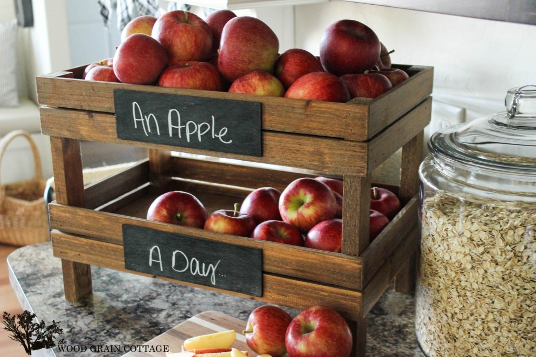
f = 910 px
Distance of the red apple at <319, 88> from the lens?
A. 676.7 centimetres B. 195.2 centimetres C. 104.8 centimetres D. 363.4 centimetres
C.
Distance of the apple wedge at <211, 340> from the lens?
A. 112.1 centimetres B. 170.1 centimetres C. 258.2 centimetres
A.
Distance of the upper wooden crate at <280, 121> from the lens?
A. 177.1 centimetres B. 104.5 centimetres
B.
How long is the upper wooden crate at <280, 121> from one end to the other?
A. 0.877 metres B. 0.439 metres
B.
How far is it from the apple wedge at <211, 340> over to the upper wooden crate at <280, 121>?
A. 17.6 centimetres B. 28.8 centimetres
B.
